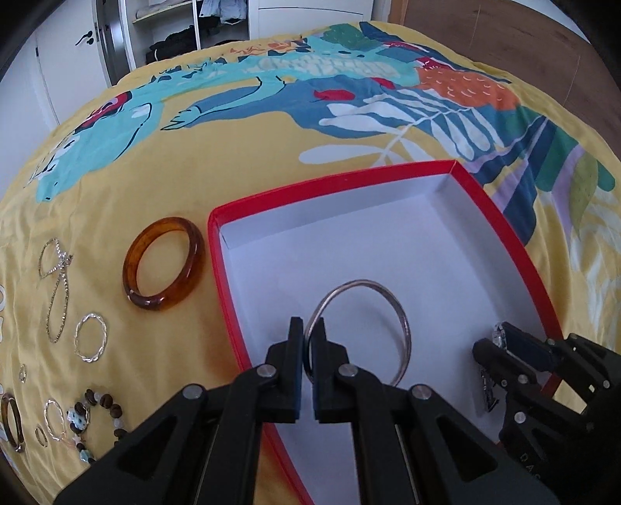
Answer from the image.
Could you check which is nearer to the camera, the spot at <193, 324> or the spot at <172, 177>? Answer: the spot at <193, 324>
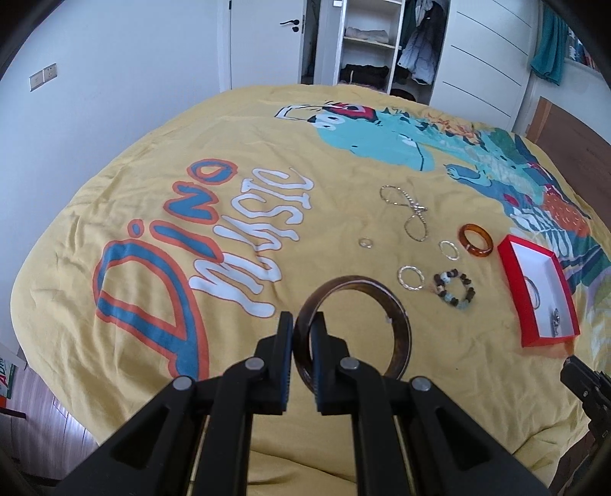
Could you check which is nearer to the camera, the spot at <325, 449> or the spot at <218, 137>? Answer: the spot at <325, 449>
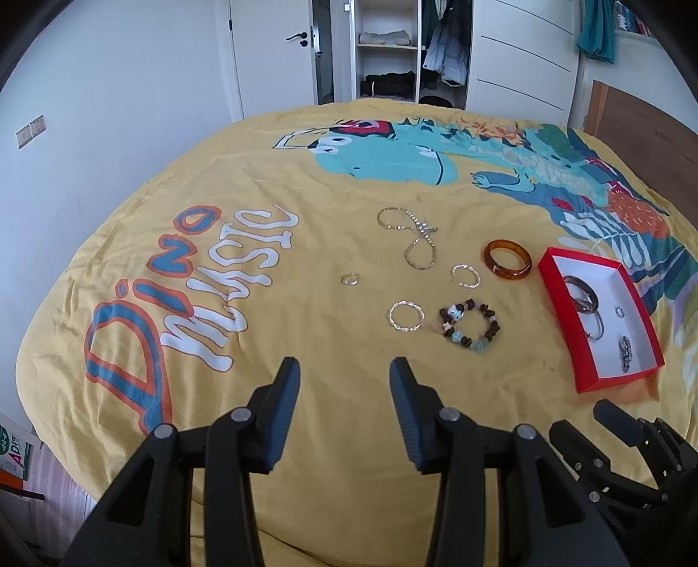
Could you check which is nearer to the camera, the spot at <334, 66> or the spot at <532, 202>? Answer: the spot at <532, 202>
